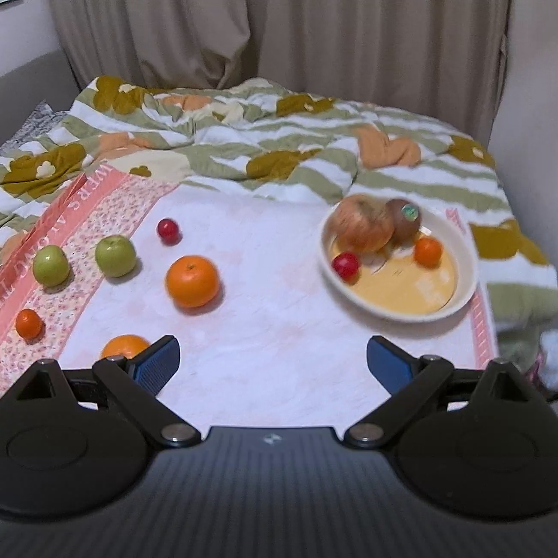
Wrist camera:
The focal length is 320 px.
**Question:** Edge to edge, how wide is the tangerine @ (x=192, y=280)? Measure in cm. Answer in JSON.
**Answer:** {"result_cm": 5.6}

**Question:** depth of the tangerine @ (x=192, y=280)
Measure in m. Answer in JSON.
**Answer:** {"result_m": 0.317}

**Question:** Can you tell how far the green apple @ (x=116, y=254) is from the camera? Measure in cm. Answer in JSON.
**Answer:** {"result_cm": 34.4}

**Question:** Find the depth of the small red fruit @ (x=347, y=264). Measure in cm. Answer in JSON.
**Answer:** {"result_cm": 33.8}

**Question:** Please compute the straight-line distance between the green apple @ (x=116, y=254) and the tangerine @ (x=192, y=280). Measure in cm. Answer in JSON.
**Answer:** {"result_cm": 10.9}

